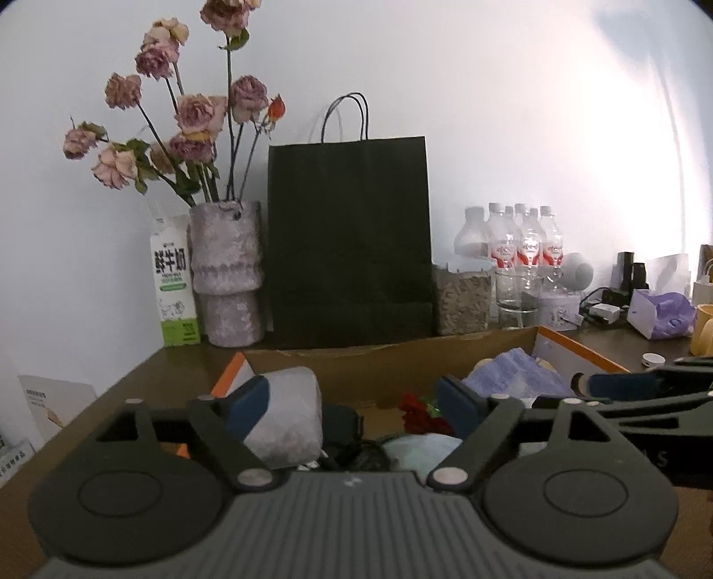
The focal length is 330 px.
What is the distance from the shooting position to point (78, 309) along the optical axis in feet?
2.067

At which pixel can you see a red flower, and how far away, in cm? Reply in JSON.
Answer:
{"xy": [417, 412], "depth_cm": 25.9}

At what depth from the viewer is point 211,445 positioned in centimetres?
6.9

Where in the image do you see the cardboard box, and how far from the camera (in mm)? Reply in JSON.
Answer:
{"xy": [392, 352], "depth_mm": 327}

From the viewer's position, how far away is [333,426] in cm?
26.0

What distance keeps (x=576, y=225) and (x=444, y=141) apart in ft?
1.188

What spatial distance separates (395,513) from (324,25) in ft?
2.531

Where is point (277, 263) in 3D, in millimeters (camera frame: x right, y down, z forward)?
(-119, -55, 514)

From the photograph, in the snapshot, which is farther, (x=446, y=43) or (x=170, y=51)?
(x=446, y=43)

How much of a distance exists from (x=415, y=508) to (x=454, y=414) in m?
0.075

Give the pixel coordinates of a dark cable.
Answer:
(352, 450)

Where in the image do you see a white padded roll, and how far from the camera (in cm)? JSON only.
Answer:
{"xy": [290, 414], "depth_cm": 21.7}

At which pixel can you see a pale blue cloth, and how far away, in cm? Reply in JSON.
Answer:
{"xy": [424, 448], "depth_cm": 17.4}

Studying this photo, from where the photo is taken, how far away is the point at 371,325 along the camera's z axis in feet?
1.739

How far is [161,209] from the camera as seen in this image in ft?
1.946

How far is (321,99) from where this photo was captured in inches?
22.08

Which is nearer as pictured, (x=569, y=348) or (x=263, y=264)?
(x=569, y=348)

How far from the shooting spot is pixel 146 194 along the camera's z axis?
585 millimetres

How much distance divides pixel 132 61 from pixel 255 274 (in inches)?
25.44

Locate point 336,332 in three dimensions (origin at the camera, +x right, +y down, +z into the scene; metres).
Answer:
(-0.027, 0.055, 0.532)

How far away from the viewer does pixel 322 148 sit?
491 millimetres

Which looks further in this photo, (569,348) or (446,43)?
(446,43)
